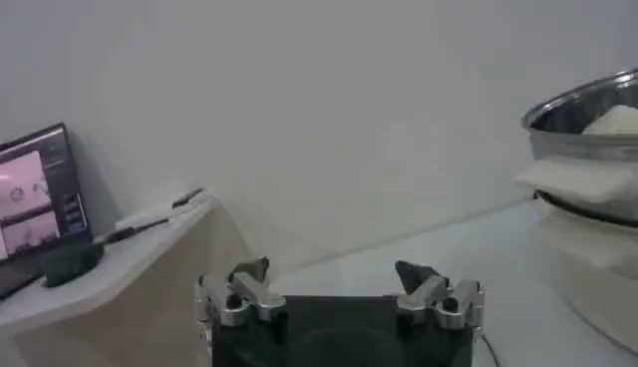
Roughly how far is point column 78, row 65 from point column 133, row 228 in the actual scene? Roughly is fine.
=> 34 cm.
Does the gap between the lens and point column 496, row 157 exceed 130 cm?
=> Nope.
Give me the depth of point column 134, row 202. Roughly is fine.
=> 71 cm.
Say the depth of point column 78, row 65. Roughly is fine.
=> 64 cm.
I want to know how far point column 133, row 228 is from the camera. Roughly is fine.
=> 60 cm.
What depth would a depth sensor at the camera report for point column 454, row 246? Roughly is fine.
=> 58 cm.
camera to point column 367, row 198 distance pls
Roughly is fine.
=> 66 cm.
